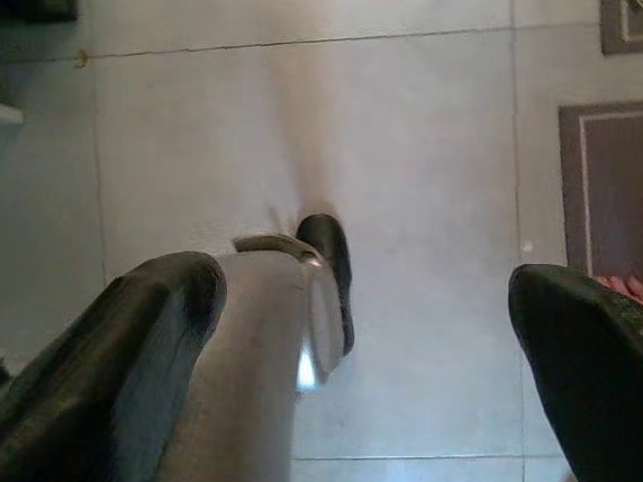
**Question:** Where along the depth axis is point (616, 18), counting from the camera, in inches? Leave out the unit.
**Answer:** 22.5

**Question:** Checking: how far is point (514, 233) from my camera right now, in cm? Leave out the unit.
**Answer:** 59.7

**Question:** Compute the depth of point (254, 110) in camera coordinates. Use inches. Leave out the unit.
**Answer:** 23.7

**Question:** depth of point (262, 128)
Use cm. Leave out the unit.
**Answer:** 59.6

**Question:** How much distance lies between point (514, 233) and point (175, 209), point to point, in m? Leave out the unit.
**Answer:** 0.450

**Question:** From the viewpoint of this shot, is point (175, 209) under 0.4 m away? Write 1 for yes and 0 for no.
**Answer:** 0

